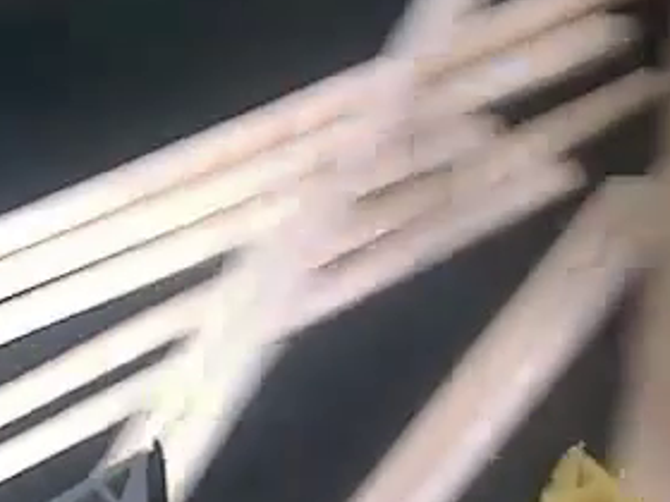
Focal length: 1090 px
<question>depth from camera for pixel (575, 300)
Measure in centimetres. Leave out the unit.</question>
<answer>17.2</answer>
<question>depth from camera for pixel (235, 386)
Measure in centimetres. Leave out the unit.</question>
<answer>17.4</answer>
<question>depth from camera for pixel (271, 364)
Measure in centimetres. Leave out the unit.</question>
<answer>17.4</answer>
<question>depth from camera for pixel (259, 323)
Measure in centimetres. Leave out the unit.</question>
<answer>17.2</answer>
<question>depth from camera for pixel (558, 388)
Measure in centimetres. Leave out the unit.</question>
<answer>17.5</answer>
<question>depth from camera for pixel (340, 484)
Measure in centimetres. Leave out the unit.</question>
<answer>17.8</answer>
